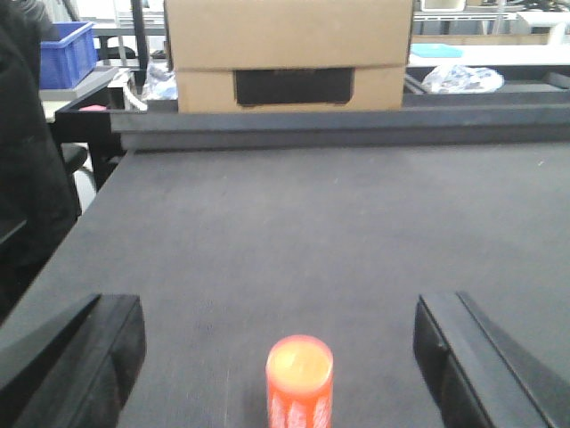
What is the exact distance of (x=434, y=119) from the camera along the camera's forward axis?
88.3cm

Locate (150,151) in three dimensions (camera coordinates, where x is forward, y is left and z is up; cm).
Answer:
(88.8, 25.6, 8.8)

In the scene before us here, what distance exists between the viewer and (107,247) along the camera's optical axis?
581 mm

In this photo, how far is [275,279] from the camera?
1.693 ft

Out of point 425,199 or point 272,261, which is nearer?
point 272,261

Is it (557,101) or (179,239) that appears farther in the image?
(557,101)

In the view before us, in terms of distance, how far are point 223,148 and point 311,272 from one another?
0.43 m

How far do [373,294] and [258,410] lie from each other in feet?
0.63

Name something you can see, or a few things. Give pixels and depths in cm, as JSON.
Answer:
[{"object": "orange cylinder", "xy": [300, 384], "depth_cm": 29.0}]

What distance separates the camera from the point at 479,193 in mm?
712

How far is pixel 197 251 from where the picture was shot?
0.57 metres

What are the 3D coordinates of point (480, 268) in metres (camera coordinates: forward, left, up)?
(0.535, -0.246, -0.090)

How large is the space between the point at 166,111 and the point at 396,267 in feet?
2.46

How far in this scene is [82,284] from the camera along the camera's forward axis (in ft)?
1.68

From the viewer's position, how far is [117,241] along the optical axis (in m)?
0.59

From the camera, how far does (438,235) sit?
1.969 feet

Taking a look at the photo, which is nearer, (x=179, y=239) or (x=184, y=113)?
(x=179, y=239)
